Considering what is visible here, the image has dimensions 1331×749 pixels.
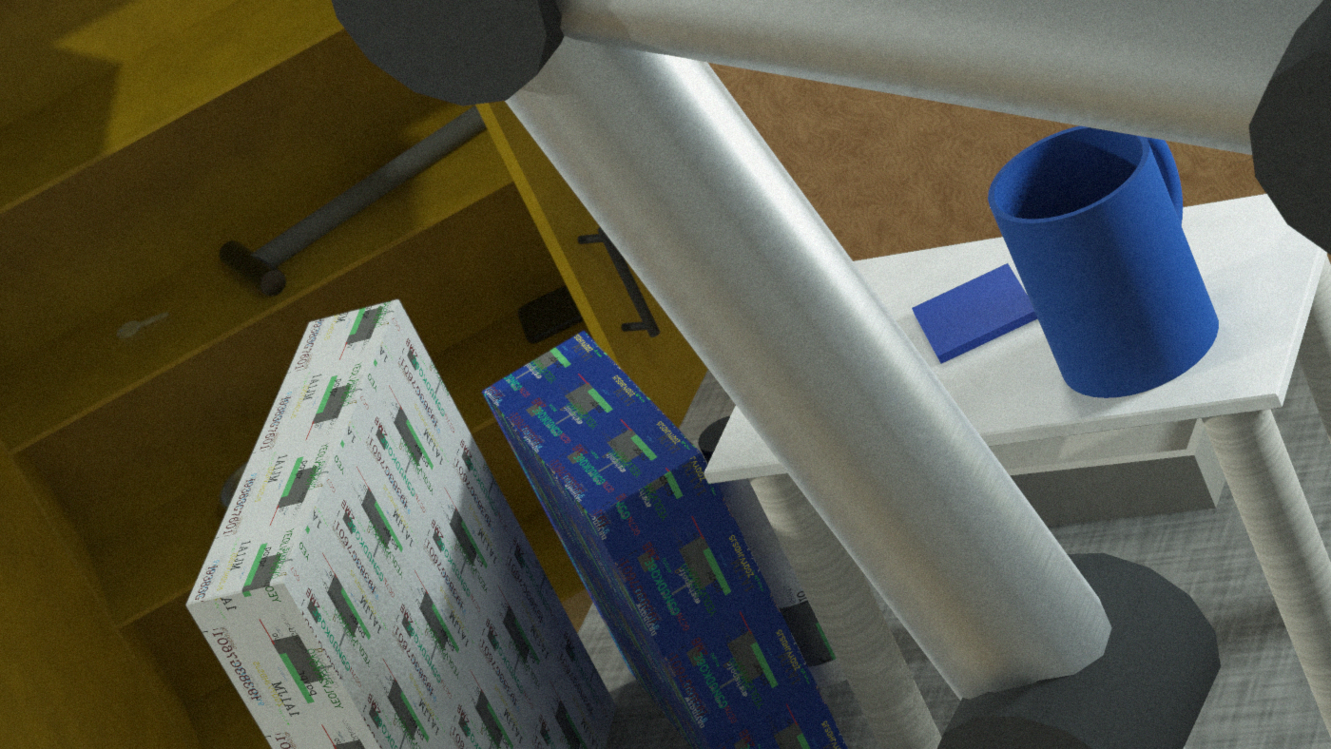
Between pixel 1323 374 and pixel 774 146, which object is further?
pixel 774 146

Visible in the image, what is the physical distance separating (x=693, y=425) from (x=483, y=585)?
1.168 feet

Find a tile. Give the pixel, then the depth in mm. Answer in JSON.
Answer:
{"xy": [974, 313], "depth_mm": 1719}

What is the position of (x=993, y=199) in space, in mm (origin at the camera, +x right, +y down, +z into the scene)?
(145, -78, 1607)

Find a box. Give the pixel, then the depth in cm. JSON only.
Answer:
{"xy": [660, 554], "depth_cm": 179.4}

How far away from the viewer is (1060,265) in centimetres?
158.7

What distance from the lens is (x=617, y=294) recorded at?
10.946ft

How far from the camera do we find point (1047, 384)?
165.4 cm

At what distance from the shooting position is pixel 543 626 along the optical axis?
1929 millimetres

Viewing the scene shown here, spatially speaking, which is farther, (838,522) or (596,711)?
(596,711)

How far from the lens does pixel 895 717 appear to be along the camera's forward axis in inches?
69.97

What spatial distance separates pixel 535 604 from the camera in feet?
6.322

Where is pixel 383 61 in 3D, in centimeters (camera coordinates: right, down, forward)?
(-10.6, -11.8, 136.7)

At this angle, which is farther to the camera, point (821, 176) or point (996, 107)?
point (821, 176)

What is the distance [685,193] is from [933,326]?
36.9cm

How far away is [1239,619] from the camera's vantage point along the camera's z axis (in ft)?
6.038

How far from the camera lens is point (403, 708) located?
1758 mm

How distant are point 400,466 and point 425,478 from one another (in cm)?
2.6

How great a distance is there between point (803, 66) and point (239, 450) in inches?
100.67
